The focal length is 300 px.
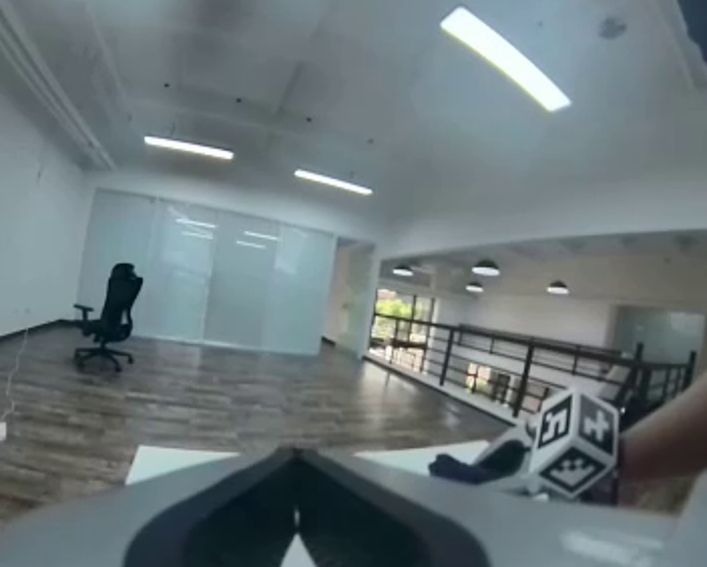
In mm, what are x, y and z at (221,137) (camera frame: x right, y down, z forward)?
(-2004, -2381, 4298)

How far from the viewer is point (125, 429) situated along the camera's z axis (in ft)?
4.835

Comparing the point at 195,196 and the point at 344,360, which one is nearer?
the point at 195,196

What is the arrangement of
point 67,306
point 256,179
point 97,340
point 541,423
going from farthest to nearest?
1. point 256,179
2. point 67,306
3. point 97,340
4. point 541,423

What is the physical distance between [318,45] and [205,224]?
304.4cm

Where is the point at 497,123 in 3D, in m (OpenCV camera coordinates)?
(1.842, -1.979, 3.550)

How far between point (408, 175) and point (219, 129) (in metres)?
3.271

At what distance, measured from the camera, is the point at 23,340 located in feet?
7.089

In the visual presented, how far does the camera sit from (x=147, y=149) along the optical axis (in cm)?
395.1

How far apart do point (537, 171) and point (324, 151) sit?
3.087 metres

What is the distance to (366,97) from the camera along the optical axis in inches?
136.71

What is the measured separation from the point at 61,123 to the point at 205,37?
73.34 inches

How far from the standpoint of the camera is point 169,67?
279.7 centimetres

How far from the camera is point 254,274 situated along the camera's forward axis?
4733mm

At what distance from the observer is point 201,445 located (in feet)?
5.285

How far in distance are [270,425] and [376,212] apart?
4.587m

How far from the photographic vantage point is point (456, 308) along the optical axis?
18.462ft

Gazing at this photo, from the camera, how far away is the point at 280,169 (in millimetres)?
5009

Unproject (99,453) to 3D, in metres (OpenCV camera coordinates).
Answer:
(-1.383, 0.958, 1.157)

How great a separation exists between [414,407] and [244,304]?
3001 millimetres

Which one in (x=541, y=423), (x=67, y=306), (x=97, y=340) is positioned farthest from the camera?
(x=67, y=306)

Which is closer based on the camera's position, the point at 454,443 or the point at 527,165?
the point at 454,443

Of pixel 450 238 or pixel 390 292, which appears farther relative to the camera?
pixel 390 292
